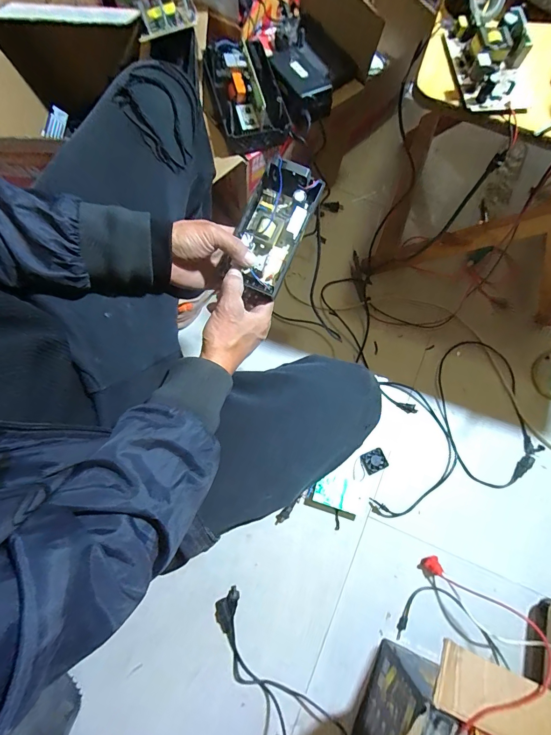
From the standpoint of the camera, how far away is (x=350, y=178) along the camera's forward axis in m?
1.04

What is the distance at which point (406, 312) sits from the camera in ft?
3.10

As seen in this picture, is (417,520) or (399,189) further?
(399,189)

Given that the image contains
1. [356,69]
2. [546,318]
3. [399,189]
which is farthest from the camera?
[399,189]

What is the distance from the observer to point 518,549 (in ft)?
2.73

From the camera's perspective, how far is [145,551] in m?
0.31

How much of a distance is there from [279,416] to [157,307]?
0.21m

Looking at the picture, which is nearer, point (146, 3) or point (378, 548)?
point (146, 3)

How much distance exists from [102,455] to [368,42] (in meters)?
0.86

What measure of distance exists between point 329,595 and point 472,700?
293mm

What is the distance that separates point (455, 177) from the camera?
1092 millimetres

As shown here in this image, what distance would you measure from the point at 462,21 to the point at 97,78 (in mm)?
758

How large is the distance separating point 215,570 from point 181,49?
103.6 centimetres

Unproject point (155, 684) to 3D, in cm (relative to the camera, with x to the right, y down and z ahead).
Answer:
(-24.9, 65.7, 74.0)

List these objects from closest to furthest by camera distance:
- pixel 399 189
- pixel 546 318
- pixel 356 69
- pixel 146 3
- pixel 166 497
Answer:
pixel 166 497 → pixel 146 3 → pixel 356 69 → pixel 546 318 → pixel 399 189

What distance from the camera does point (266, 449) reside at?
0.45 m

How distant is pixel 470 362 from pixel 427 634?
2.076 feet

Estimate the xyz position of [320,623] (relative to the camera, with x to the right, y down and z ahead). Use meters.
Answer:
(0.097, 0.553, 0.772)

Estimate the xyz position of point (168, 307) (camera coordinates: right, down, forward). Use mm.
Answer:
(-143, -80, 478)

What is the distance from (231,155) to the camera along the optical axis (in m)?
0.69

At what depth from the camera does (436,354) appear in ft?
3.00

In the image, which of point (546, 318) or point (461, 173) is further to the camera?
point (461, 173)

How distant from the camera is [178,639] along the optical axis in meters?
0.76
